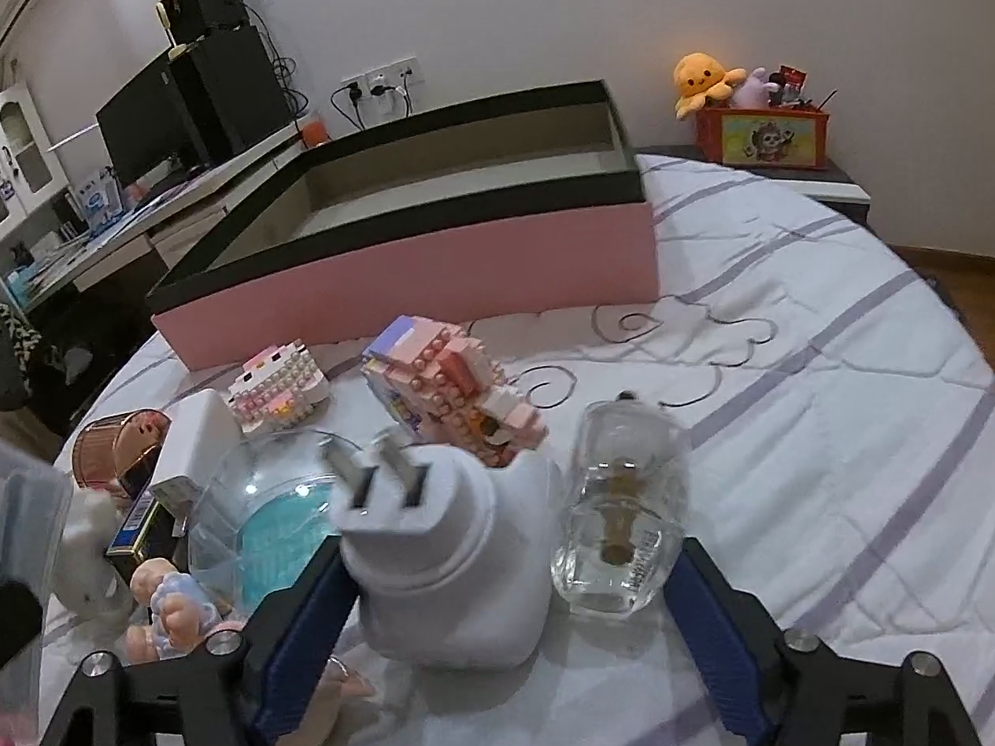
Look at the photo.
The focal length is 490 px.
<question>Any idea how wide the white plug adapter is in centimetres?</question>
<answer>Looks like 4.5 cm.</answer>
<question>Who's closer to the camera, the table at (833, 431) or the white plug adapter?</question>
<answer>The white plug adapter is closest.</answer>
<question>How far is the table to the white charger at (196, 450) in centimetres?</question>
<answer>About 20.9 cm.</answer>
